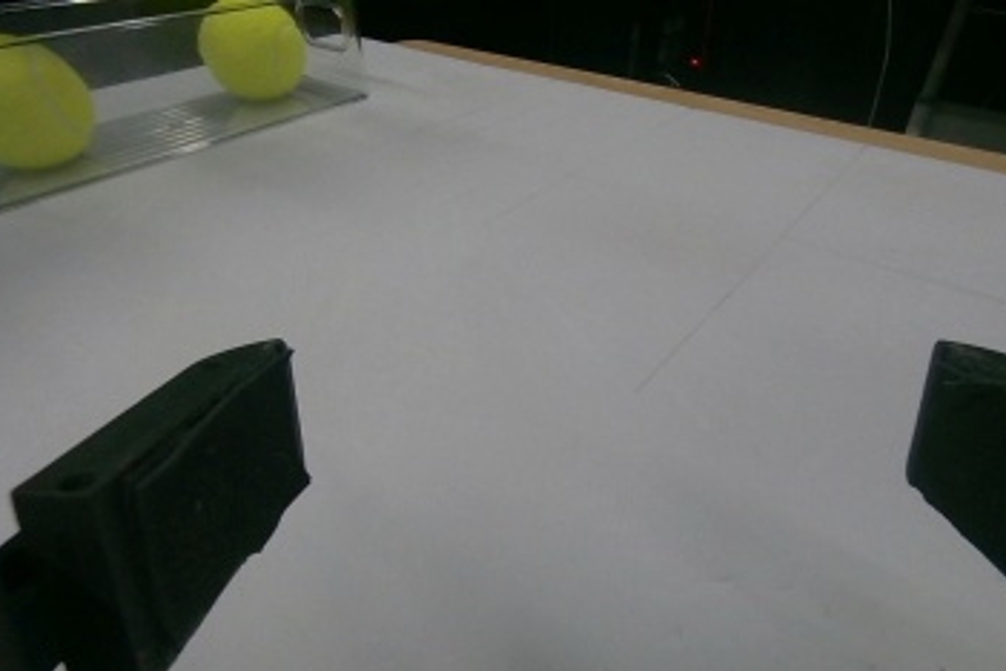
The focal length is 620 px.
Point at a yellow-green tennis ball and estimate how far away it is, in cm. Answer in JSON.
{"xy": [250, 41], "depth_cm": 36.6}
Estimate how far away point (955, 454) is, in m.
0.083
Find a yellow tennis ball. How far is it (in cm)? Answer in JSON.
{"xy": [18, 101], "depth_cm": 29.6}
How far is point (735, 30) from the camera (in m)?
1.664
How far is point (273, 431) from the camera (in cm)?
8.2
